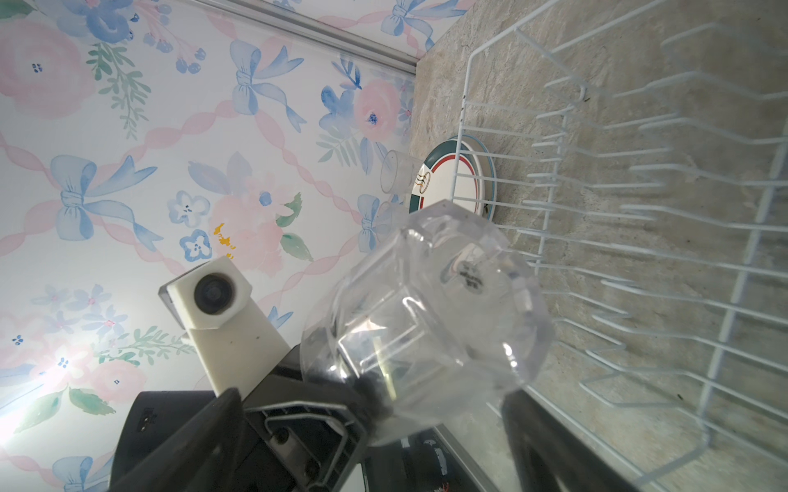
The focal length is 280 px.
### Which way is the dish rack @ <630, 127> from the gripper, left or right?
Right.

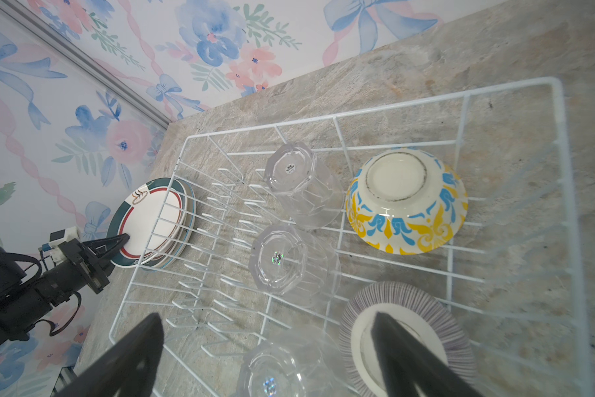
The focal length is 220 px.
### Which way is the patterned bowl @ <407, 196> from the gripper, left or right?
Right.

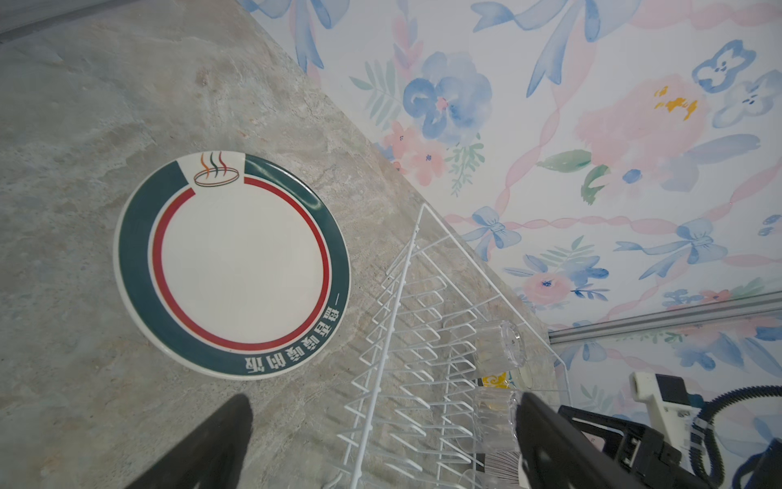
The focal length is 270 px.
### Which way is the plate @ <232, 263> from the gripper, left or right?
Left.

